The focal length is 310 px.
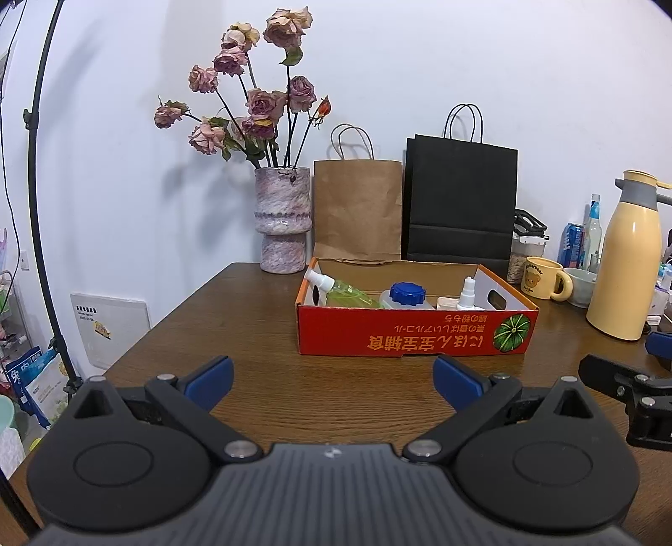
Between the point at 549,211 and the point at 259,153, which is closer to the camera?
the point at 259,153

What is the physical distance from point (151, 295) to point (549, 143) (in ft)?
4.263

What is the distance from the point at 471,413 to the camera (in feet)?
0.238

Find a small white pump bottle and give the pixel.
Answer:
(468, 292)

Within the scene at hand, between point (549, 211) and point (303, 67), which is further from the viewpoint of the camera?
point (549, 211)

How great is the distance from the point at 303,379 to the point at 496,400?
29.5 centimetres

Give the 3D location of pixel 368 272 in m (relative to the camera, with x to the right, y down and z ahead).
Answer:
(0.066, -0.015, 0.596)

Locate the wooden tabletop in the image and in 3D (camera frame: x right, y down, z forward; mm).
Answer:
(252, 319), at (-131, 63, 491)

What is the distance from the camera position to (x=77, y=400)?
0.065 meters

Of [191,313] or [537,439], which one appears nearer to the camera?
[537,439]

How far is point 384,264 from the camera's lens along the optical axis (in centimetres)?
59.0

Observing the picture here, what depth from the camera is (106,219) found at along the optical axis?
0.824 meters

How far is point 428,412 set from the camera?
0.961 ft

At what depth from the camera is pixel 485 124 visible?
0.675 m

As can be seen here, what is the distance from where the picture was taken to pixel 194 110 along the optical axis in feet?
2.316

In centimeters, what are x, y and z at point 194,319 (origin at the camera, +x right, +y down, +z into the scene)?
(-23.0, 6.5, 48.0)

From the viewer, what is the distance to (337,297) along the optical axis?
1.532ft

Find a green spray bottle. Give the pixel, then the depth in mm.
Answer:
[342,292], 464 mm

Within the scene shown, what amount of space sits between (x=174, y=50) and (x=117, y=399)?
993mm

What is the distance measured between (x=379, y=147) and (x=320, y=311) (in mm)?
521

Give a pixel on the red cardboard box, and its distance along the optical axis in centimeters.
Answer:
(416, 332), 38.0 centimeters

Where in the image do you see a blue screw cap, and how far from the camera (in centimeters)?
(406,294), 45.2 centimeters
